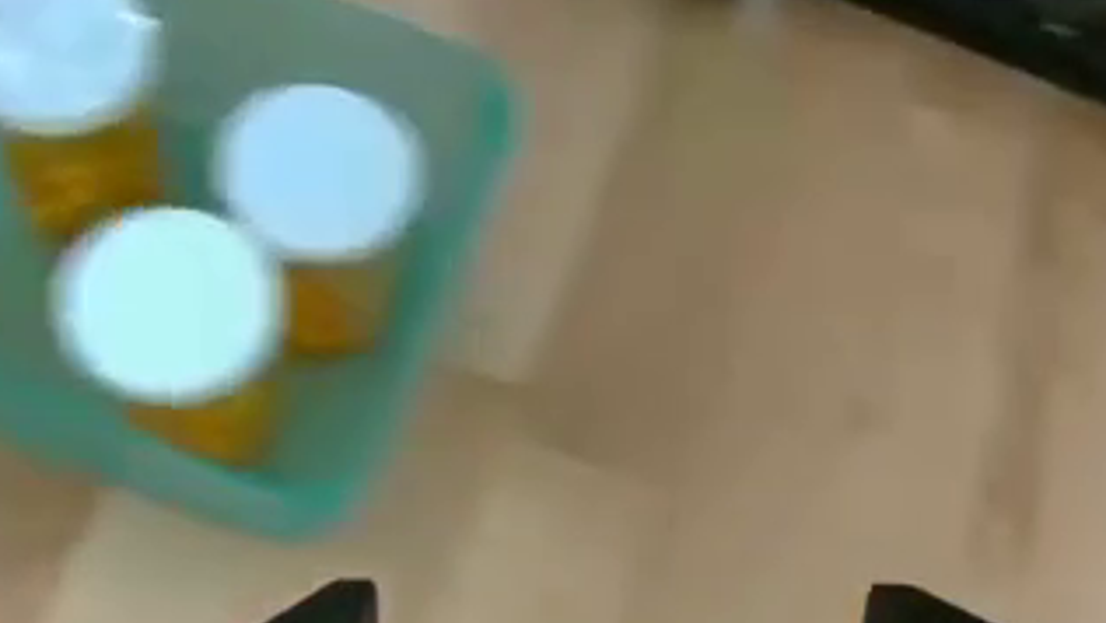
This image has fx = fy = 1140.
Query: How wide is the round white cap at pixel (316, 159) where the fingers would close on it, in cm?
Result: 4.6
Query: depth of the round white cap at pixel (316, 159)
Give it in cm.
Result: 25.7
